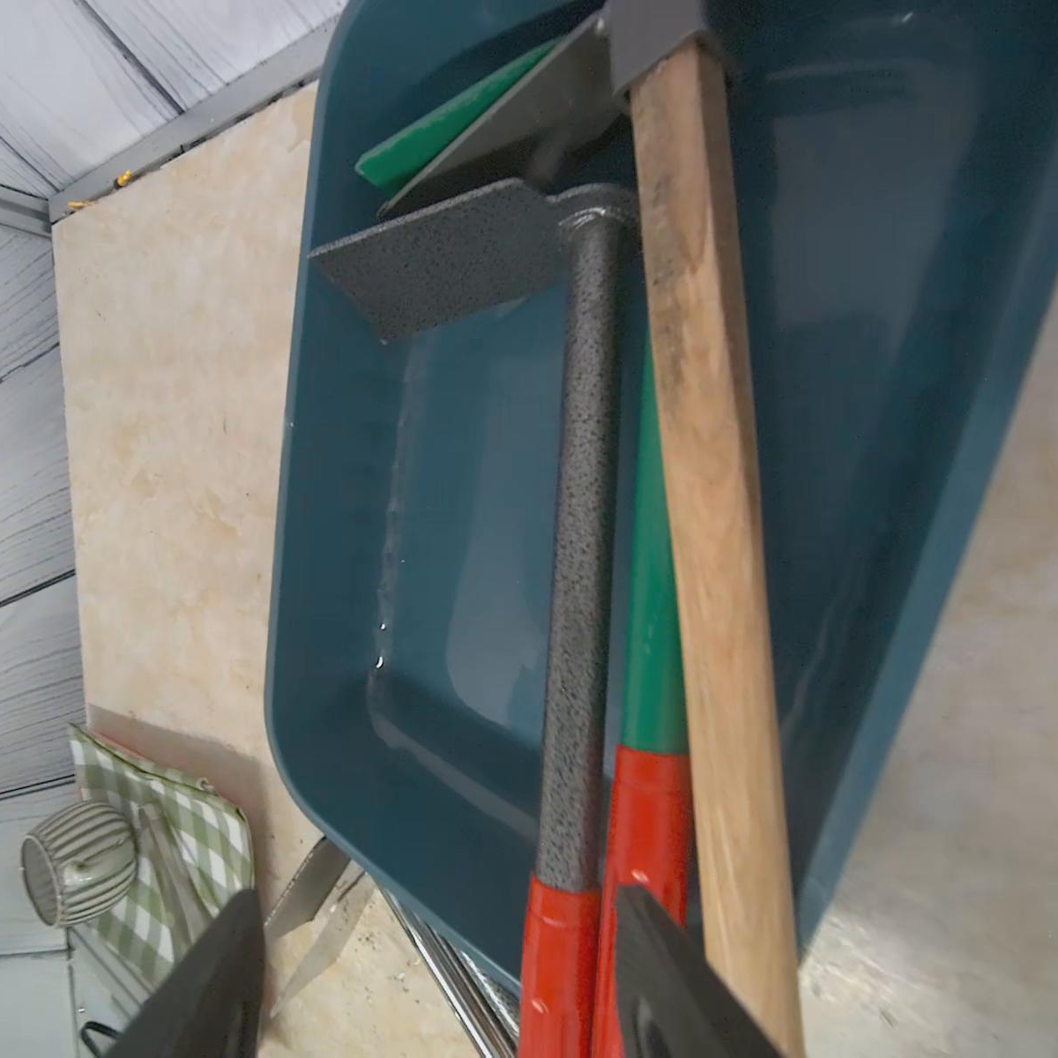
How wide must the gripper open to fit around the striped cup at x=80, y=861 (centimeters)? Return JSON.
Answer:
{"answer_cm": 11.2}
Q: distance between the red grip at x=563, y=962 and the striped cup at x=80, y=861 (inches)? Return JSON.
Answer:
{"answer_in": 19.6}
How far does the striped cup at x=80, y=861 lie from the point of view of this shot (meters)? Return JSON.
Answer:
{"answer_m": 0.517}
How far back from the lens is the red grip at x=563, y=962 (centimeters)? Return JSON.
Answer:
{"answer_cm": 19.1}
